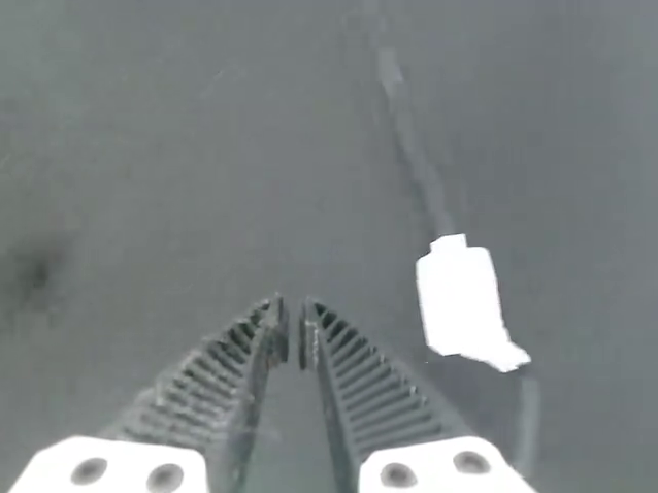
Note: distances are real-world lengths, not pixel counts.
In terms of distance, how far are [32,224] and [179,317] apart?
0.260 feet

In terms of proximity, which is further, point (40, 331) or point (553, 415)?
point (553, 415)

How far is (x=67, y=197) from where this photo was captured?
21.6cm

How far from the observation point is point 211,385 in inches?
3.63

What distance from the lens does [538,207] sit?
0.797 feet

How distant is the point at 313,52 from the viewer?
0.229 metres

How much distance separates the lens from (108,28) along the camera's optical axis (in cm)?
21.6

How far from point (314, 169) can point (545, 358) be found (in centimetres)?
15.4

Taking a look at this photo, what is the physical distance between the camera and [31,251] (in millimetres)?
215

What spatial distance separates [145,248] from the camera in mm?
222

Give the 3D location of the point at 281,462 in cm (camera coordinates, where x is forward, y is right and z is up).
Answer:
(23.4, -2.4, -10.7)

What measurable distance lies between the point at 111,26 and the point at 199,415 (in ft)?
0.661

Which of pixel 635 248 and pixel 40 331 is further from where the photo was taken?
pixel 635 248

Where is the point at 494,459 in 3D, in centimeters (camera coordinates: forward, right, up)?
(7.5, 2.6, -3.4)

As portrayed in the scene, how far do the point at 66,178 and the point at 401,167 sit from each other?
0.159m

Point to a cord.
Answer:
(463, 303)

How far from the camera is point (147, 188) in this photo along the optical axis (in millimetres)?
221
